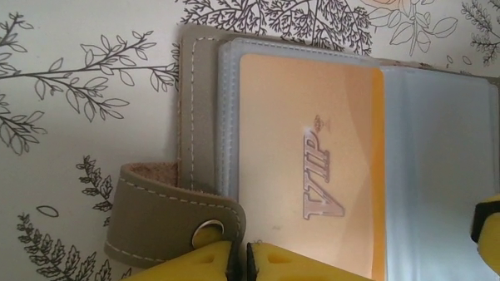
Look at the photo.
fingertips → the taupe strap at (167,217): 0.027 m.
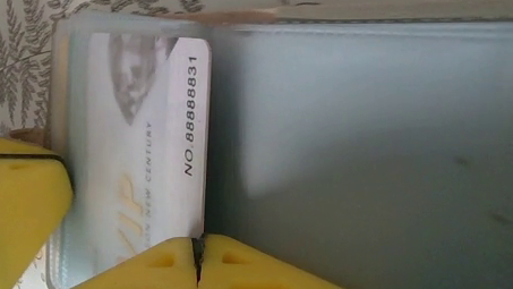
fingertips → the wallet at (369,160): 0.042 m.
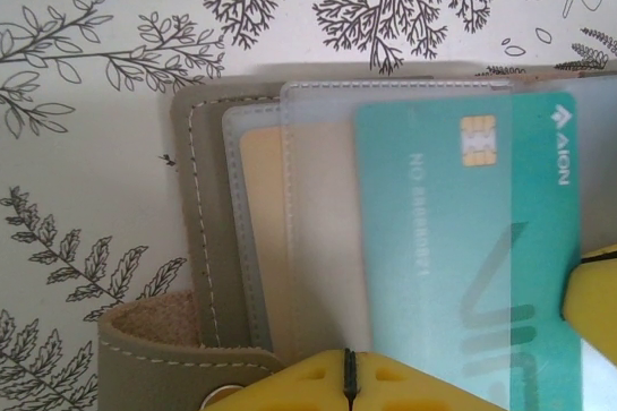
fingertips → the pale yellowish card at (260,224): 0.037 m.
